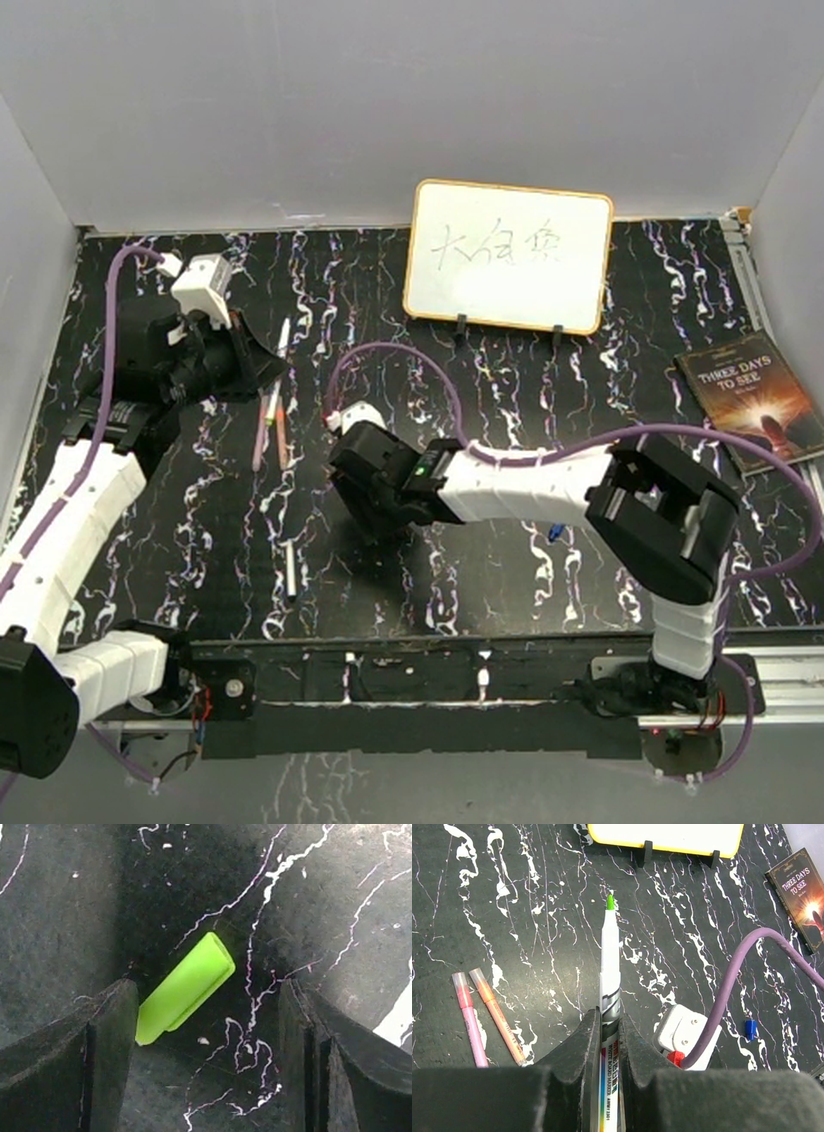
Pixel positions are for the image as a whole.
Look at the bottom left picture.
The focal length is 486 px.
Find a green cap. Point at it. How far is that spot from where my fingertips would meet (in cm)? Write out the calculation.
Where the fingertips would meet: pixel (207, 989), depth ≈ 14.9 cm
Green cap: pixel (190, 981), depth ≈ 14.8 cm
Ahead = object depth − fingertip depth = 14.8 − 14.9 = -0.1 cm
Right of the fingertips ≈ -0.5 cm
Down from the fingertips ≈ -0.3 cm
Straight-line distance = √(ahead² + right² + down²) = √((-0.1)² + (-0.5)² + (-0.3)²) = 0.6 cm
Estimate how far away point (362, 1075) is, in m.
0.07
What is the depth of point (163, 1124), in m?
0.17
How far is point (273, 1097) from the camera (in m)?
0.17
